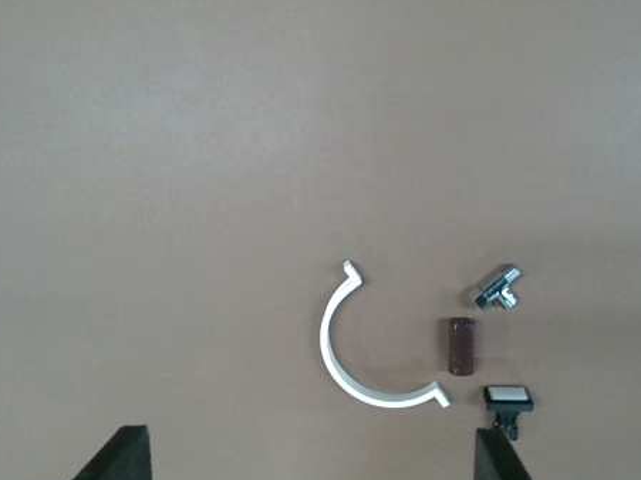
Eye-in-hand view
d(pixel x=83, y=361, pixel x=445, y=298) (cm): 44.4
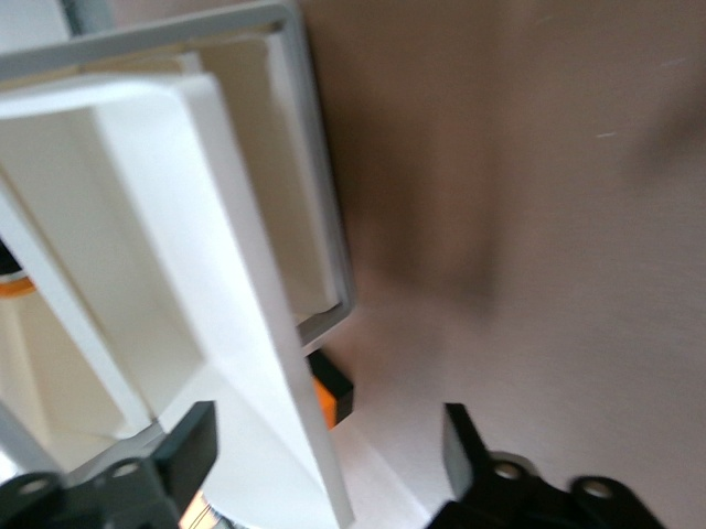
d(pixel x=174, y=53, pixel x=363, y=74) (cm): 12.1
